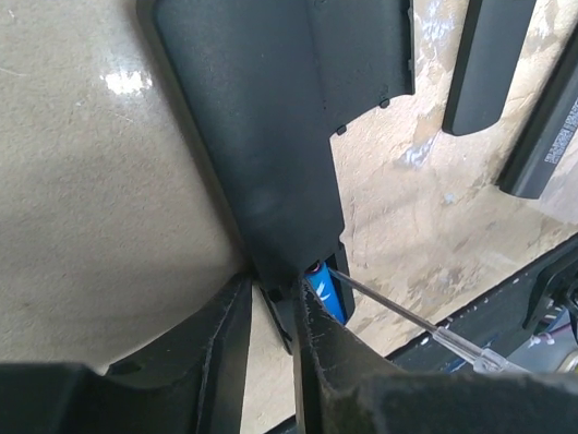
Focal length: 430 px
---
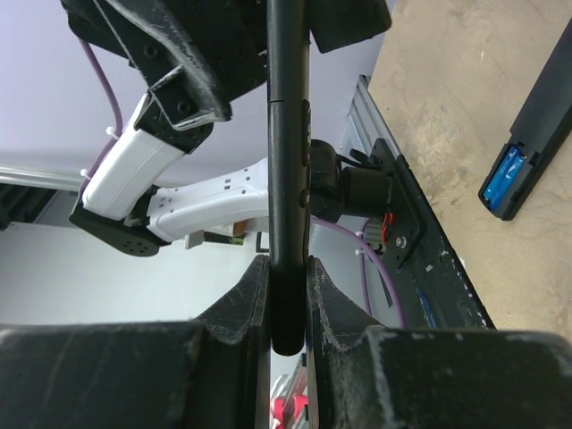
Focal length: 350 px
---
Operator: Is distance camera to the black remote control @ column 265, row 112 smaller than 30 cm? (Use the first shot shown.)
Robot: Yep
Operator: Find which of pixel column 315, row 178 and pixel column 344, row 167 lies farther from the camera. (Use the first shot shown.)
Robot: It's pixel column 344, row 167.
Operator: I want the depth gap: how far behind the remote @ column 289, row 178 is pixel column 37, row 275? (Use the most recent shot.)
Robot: That's about 238.9 cm.
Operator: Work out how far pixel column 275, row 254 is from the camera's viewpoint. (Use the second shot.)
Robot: Its depth is about 12.1 cm.
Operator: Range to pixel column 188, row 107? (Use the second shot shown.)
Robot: The camera is 18.1 cm from pixel column 188, row 107.
